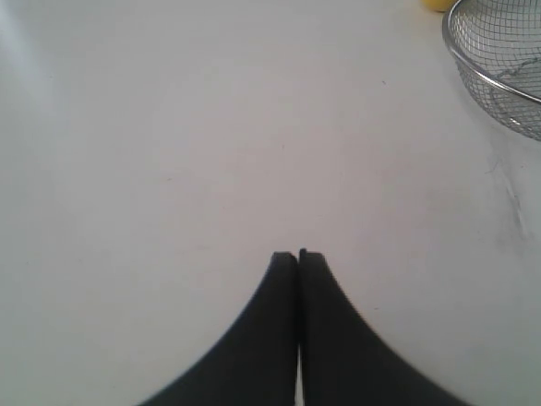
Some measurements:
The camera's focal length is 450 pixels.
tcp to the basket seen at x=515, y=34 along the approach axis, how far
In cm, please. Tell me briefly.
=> The basket: 30.8 centimeters.
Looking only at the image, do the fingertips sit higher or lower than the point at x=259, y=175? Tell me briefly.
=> The fingertips are lower in the image.
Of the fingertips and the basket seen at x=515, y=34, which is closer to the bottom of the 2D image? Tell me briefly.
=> The fingertips are nearer the bottom of the 2D image than the basket seen at x=515, y=34.
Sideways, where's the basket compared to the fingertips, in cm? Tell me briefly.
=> Just about 19.2 centimeters to the right.
